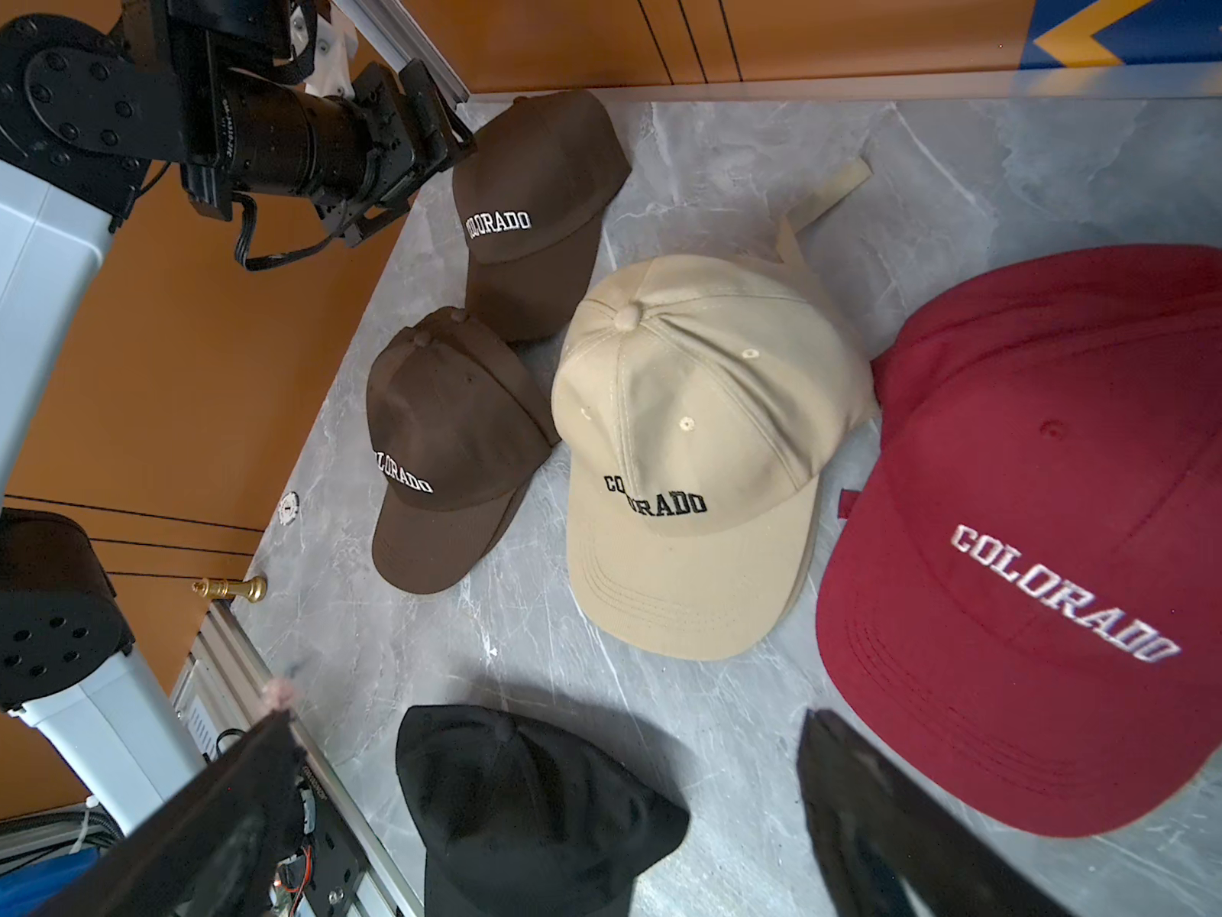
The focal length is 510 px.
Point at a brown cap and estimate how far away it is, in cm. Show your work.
Pixel: (540, 179)
Endpoints: (462, 224), (603, 209)
Apparent size = √((603 - 462)² + (224 - 209)²) = 142 px
Physical size ≈ 13.8 cm
Distance from the camera = focal length × physical size / apparent size = 510 × 13.8 / 142 = 49.6 cm
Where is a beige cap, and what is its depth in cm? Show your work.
Pixel: (712, 390)
Endpoints: (610, 632), (767, 265)
Apparent size = √((767 - 610)² + (632 - 265)²) = 399 px
Physical size ≈ 24.9 cm
Distance from the camera = focal length × physical size / apparent size = 510 × 24.9 / 399 = 31.8 cm
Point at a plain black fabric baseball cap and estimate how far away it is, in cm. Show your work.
Pixel: (544, 829)
Endpoints: (410, 811), (685, 811)
Apparent size = 685 - 410 = 275 px
Physical size ≈ 18.6 cm
Distance from the camera = focal length × physical size / apparent size = 510 × 18.6 / 275 = 34.5 cm
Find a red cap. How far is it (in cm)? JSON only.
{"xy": [1059, 609], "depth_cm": 21.6}
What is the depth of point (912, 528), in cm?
27.4
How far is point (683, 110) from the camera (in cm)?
48.7
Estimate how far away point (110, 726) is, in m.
0.32
